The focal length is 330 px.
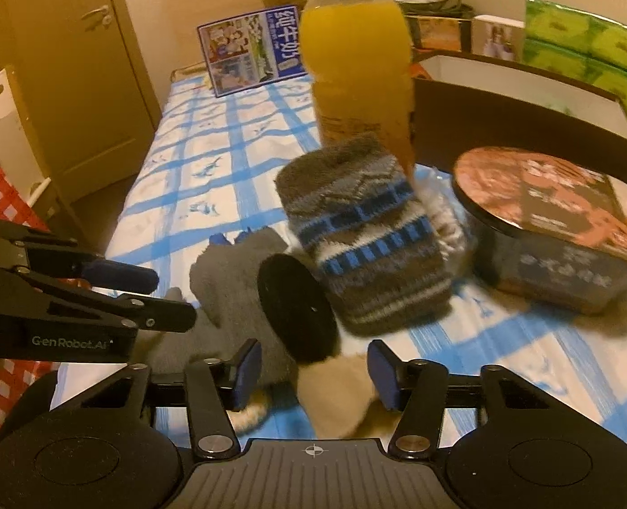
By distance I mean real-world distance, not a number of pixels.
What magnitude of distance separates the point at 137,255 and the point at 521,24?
2.562 feet

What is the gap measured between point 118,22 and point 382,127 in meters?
1.754

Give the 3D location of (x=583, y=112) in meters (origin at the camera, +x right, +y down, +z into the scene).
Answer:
(0.435, -0.234, 0.375)

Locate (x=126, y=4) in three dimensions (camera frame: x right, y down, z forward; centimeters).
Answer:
(-92.2, -125.2, 112.3)

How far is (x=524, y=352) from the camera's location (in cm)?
20.8

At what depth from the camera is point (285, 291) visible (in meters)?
0.216

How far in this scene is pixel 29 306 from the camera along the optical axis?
0.091 m

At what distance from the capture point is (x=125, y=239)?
1.282 ft

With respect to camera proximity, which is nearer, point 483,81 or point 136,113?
point 483,81

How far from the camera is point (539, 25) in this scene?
39.0cm

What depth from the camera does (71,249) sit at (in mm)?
171

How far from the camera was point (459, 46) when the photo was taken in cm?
62.2

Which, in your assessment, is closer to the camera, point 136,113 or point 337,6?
point 337,6

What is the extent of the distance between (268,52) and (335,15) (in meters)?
0.735

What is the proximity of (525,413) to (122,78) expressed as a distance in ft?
6.328

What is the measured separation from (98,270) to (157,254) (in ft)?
0.580

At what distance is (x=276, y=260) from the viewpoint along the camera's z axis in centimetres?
23.8

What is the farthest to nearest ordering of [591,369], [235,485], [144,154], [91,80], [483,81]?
1. [144,154]
2. [91,80]
3. [483,81]
4. [591,369]
5. [235,485]

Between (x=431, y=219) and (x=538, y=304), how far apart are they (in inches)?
4.67

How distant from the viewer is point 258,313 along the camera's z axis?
0.209m

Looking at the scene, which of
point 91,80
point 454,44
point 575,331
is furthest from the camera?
point 91,80

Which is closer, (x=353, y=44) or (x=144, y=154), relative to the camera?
(x=353, y=44)

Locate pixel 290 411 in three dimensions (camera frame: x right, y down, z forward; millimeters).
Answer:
(-16, 106, 210)
